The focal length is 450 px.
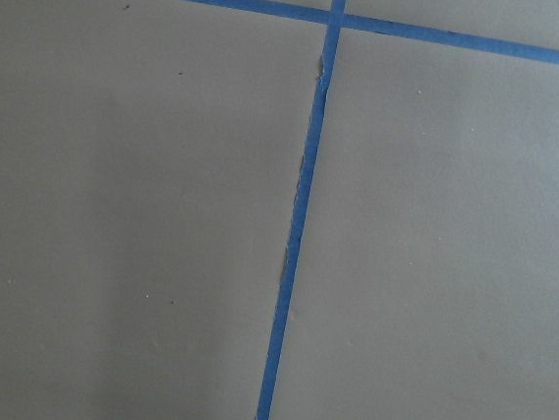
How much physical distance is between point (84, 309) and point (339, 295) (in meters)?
0.20

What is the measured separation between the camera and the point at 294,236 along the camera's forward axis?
353 mm

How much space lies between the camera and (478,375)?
1.161 feet

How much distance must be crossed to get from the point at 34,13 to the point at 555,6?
15.67 inches

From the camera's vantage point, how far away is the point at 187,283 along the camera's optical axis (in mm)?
357

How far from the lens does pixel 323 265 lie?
0.35 metres

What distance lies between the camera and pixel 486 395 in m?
0.35

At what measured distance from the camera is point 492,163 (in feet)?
1.14

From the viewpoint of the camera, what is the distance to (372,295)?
353 mm

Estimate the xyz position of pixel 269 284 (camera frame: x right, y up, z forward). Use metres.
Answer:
(-0.008, -0.058, 0.355)

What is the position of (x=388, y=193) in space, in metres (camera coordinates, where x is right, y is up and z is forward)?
(0.084, 0.013, 0.350)

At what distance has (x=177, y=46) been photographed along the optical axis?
1.145 feet

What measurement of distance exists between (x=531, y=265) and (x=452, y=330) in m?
0.08

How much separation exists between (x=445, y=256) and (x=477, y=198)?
0.05 metres

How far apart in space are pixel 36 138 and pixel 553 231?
0.41 metres

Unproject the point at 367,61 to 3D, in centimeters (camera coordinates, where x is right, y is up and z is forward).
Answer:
(6.7, 11.3, 34.6)

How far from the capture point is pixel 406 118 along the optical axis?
1.138 ft

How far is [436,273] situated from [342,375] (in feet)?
0.35
